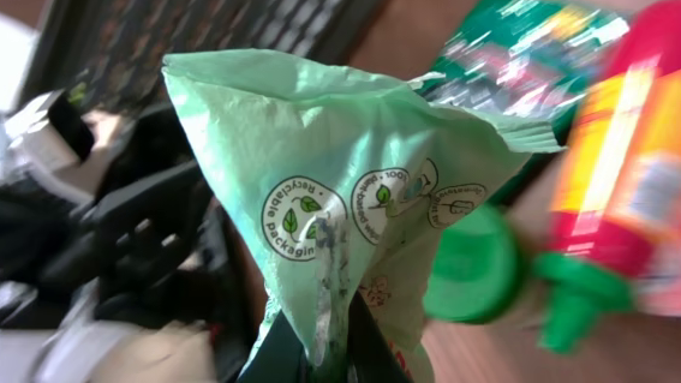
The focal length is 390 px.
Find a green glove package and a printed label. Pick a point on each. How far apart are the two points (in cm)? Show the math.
Green glove package: at (347, 167), depth ≈ 8.0 cm
Printed label: at (302, 202), depth ≈ 7.7 cm
Gap across the image ≈ 1.1 cm
Depth gap = 8.0 − 7.7 = 0.3 cm
Distance = √(gap across the image² + depth gap²) = √(1.1² + 0.3²) = 1.1 cm
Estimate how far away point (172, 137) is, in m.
0.327
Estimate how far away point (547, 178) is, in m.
0.260
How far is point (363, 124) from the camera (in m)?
0.083
